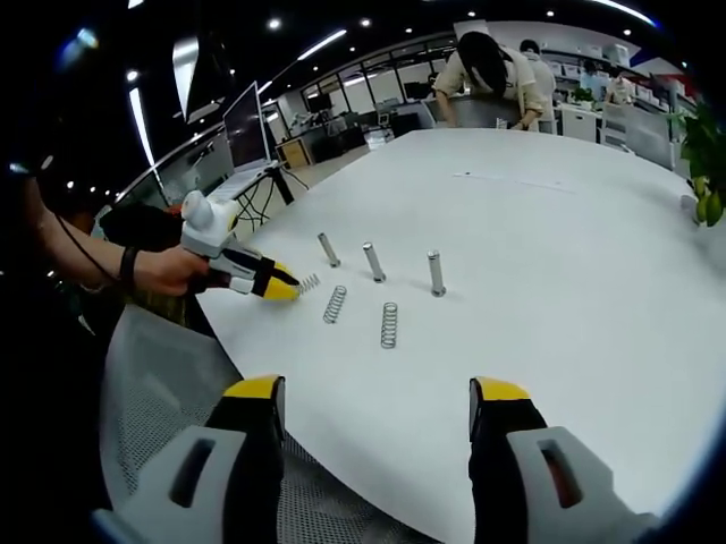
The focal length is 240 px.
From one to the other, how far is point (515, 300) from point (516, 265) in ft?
0.19

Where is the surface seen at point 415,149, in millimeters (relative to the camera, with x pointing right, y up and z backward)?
(158, 468, -776)

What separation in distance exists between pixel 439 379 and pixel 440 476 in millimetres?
92

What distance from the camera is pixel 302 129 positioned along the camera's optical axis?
4527mm

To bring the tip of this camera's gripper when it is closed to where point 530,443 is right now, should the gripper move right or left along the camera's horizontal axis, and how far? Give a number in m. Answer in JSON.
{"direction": "right", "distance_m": 0.043}

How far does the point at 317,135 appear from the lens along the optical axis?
440.4cm

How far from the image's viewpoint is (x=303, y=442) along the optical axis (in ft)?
0.61

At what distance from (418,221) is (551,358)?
30.3cm

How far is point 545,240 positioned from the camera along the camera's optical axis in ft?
0.91

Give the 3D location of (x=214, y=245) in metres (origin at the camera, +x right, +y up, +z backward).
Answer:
(-0.193, 0.039, -0.247)

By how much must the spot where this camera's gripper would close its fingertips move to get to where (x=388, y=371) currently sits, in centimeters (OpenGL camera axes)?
(1.2, -3.0, -9.7)

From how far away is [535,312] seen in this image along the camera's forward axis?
21.2cm

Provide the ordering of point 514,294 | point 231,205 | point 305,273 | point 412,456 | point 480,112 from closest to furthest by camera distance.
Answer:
point 412,456 → point 514,294 → point 231,205 → point 305,273 → point 480,112

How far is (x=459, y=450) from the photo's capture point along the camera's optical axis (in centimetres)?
14.6

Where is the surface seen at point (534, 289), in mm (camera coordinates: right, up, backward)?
(187, -14, -231)

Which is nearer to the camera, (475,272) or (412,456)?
(412,456)

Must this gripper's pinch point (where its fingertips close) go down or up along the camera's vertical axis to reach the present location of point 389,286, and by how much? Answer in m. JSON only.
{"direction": "up", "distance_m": 0.050}

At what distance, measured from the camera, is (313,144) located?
4441 mm

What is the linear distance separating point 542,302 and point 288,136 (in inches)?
239.15

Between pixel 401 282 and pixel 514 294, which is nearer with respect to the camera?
pixel 514 294

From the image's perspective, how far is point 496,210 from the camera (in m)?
0.36

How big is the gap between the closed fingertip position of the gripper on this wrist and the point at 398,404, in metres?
0.09

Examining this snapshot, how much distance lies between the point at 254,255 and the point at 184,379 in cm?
20.9

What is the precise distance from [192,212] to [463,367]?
1.095 ft

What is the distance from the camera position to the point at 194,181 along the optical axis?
13.741 ft

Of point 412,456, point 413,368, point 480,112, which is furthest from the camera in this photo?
point 480,112

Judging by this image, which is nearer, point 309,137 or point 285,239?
point 285,239
